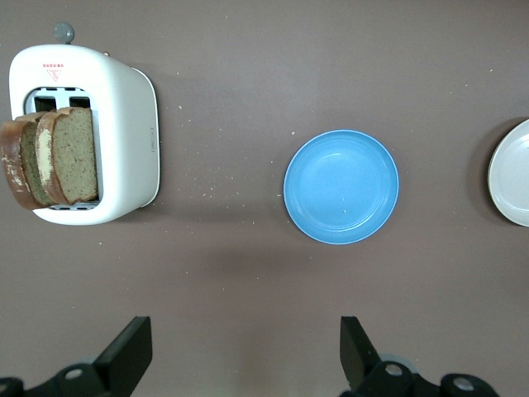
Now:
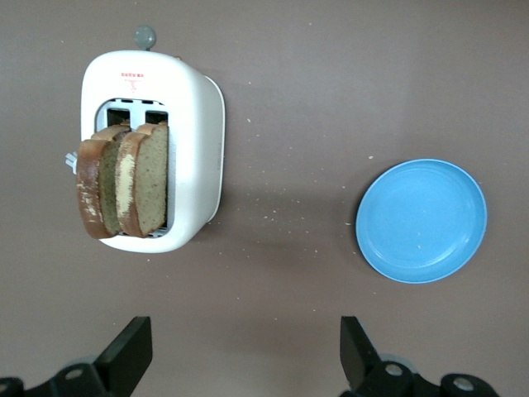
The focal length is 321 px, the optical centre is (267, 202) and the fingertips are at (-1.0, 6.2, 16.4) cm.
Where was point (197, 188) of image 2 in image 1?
[124, 163]
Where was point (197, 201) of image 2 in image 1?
[125, 175]
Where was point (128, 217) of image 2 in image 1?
[51, 185]
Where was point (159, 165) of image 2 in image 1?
[83, 143]
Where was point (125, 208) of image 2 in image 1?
[47, 176]
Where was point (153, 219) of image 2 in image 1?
[80, 190]
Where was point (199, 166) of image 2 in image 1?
[124, 143]
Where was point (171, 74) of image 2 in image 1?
[89, 63]
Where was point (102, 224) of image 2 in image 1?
[29, 194]
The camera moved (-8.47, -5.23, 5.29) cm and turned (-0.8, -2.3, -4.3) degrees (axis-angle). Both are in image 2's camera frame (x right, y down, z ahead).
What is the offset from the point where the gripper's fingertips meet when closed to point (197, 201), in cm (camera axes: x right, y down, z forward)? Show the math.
Match in image 1: (125, 175)
Lens distortion: small
Corrected for the turn = (125, 175) rotated by (0.8, 2.3, 4.3) degrees = (142, 161)
Parallax in x = 142 − 197 = -55 px
Pixels from centre = 142 − 267 = -125 px
Depth = (focal length × move right − pixels from centre × move ahead) ÷ parallax = (321 × (-8.47) − (-125) × 5.29) ÷ (-55) = (-2718.87 − (-661.25)) ÷ (-55) = -2057.62 ÷ (-55) = 37.4 cm
Right of the camera = (x − centre x) × depth ÷ focal length = (197 − 267) × 37.4 ÷ 321 = -8.2 cm
Down from the camera = (y − centre y) × depth ÷ focal length = (201 − 202) × 37.4 ÷ 321 = -0.1 cm
Offset = (right, down, depth) − fingertips = (-8.2, -0.1, 37.4) − (-1.0, 6.2, 16.4) = (-7.2, -6.3, 21.0) cm
If I closed now, would that point be between the fingertips? no
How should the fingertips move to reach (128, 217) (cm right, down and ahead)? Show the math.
Match in image 1: (51, 185)
Lens distortion: small
Corrected for the turn = (51, 185) rotated by (0.8, 2.3, 4.3) degrees = (71, 166)
Parallax in x = 71 − 128 = -57 px
Pixels from centre = 71 − 267 = -196 px
Depth = (focal length × move right − pixels from centre × move ahead) ÷ parallax = (321 × (-8.47) − (-196) × 5.29) ÷ (-57) = (-2718.87 − (-1036.84)) ÷ (-57) = -1682.03 ÷ (-57) = 29.5 cm
Right of the camera ≈ -12.9 cm
Down from the camera ≈ 1.5 cm
Offset = (right, down, depth) − fingertips = (-12.9, 1.5, 29.5) − (-1.0, 6.2, 16.4) = (-11.9, -4.7, 13.1) cm
If I closed now, would that point be between the fingertips? no
